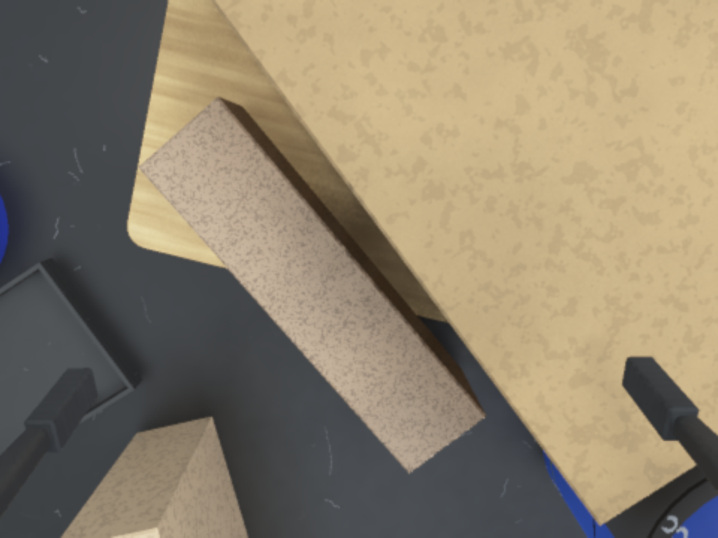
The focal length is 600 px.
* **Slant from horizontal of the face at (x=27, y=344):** 0 deg
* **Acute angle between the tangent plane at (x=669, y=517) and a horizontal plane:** 90 deg
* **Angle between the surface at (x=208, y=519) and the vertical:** 0 deg
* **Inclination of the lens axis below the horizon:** 78 deg
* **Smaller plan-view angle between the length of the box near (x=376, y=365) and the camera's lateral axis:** 51 deg
